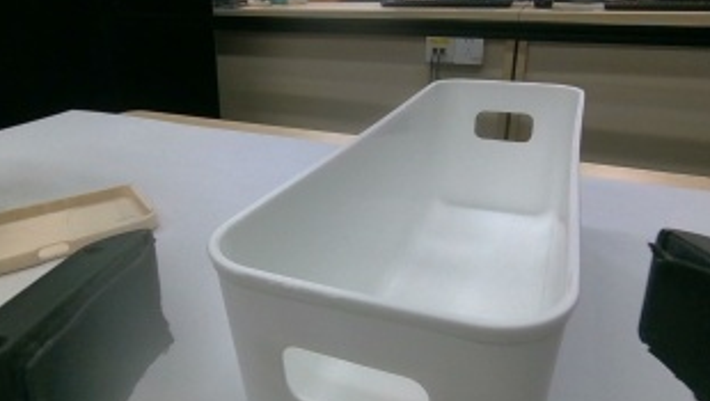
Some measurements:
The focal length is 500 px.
Between the spot at 495,56 and the spot at 266,227, the one that comes first in depth is the spot at 266,227.
Between the spot at 564,26 and the spot at 12,138, the one that comes first in depth is the spot at 12,138.
Between the spot at 695,1 and the spot at 287,299, the one that comes first in depth is the spot at 287,299.
The estimated depth of the spot at 395,83 from the camera is 161.6 cm.
